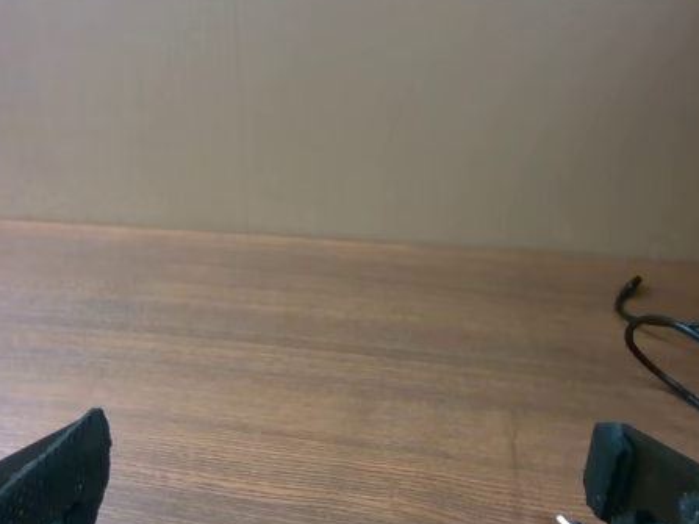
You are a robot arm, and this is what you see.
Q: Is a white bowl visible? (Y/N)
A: N.
Q: What's the depth to the spot at (38, 374) in centimetres? Just the number.
A: 40.0
Q: What's the straight distance from the spot at (52, 352) over to the plain beige wall at (362, 88) in centimetres? Just the number.
A: 39.6
Q: What distance separates the spot at (22, 366) from the camera in centimetres? Just the number.
A: 40.8
